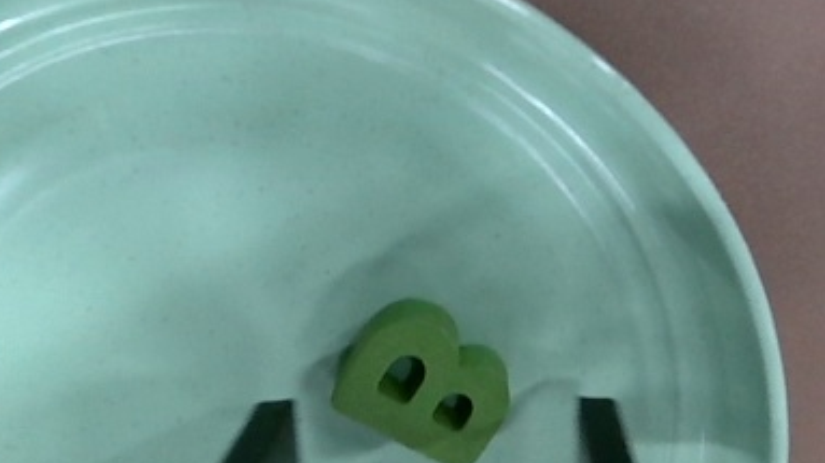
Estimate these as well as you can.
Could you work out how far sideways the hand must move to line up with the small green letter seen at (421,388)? Left by 0.2 centimetres.
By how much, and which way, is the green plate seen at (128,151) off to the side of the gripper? Left by 5.4 centimetres.
